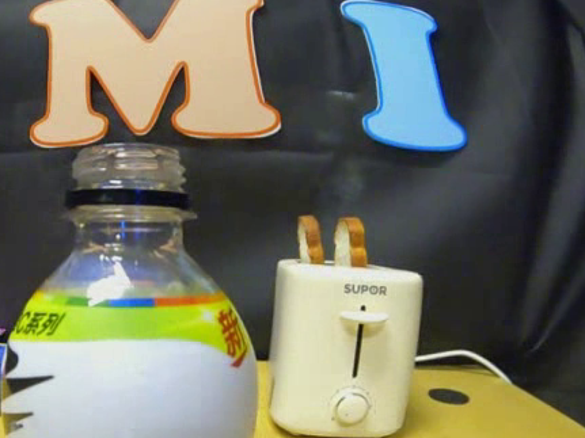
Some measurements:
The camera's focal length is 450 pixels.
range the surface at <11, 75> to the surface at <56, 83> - 5 inches.
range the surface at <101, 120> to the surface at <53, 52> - 7 inches.
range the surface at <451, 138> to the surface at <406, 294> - 16 inches.
